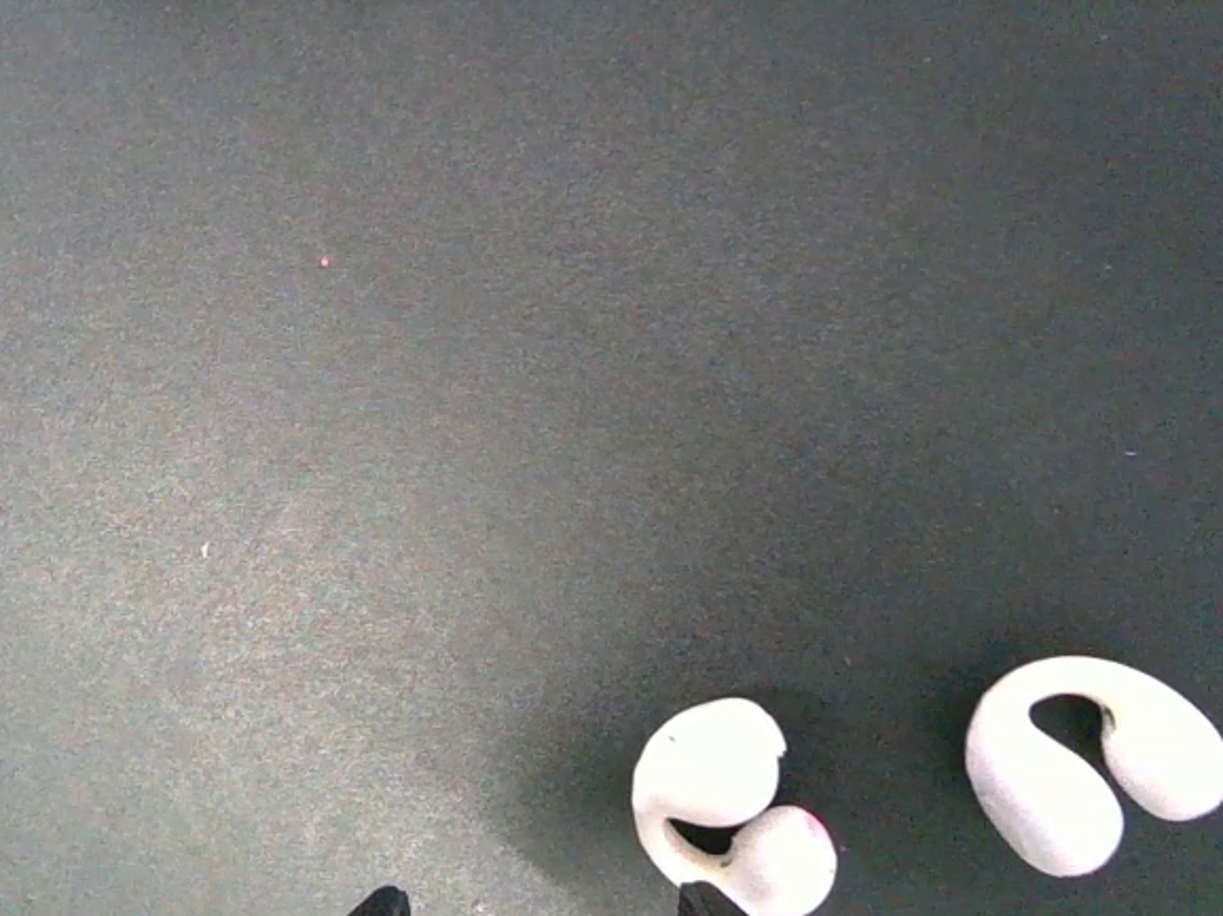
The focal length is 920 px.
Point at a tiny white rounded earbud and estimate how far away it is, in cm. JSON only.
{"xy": [1048, 802], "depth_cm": 10.7}
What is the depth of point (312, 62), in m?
0.140
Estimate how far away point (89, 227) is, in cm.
14.6
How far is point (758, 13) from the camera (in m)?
0.128
